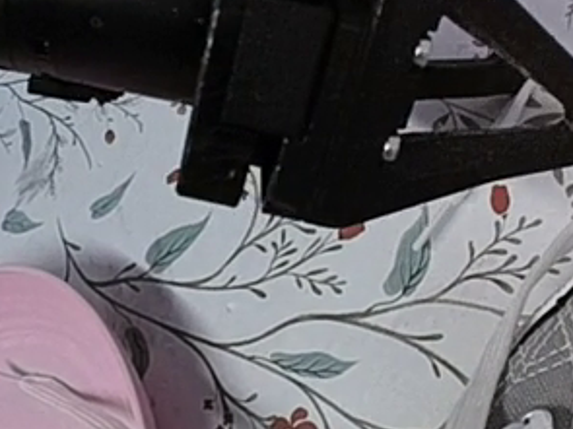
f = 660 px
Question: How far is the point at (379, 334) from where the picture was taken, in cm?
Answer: 19.7 cm.

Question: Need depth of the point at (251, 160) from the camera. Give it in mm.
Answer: 132 mm.

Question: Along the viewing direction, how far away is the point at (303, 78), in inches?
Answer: 4.7 in.

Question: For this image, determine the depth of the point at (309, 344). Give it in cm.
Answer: 20.6 cm.

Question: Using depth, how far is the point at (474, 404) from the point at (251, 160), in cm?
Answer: 6.9 cm.

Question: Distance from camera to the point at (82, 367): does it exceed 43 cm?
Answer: No.

